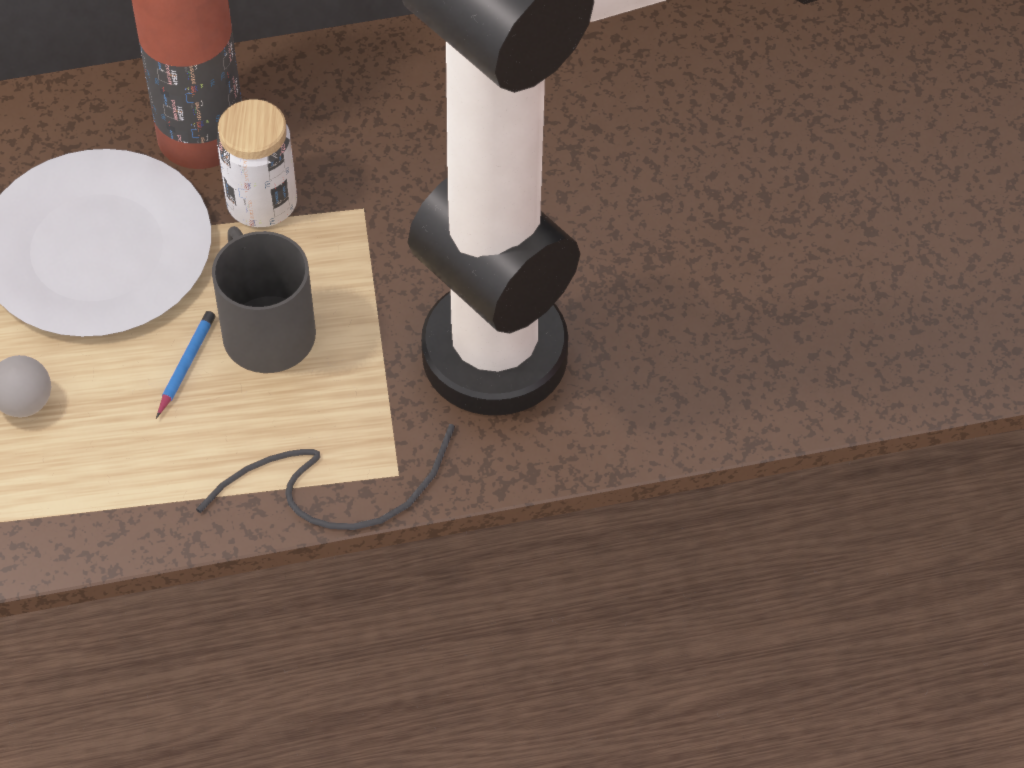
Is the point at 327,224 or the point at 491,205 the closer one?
the point at 491,205

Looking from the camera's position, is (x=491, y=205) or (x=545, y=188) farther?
(x=545, y=188)

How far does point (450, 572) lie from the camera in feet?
11.16

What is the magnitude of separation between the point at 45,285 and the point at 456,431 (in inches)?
16.70

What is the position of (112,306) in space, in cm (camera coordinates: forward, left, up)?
(246.8, 37.7, 7.3)

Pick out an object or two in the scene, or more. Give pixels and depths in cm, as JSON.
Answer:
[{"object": "ball", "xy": [23, 386], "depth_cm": 236.8}]

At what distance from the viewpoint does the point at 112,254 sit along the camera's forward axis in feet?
8.22

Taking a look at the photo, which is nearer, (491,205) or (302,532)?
(491,205)

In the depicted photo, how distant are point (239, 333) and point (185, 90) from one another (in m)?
0.25

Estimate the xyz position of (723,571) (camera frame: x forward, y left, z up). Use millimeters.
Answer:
(3404, -275, -244)

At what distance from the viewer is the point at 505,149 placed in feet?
6.98

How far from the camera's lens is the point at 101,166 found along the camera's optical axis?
2.56 meters

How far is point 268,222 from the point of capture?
2.52 metres

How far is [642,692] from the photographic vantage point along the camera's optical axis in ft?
10.85

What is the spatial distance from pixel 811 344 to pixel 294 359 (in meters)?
0.48

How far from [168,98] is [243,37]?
1.223 ft

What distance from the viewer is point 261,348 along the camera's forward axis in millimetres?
2402

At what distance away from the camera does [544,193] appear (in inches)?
100.48
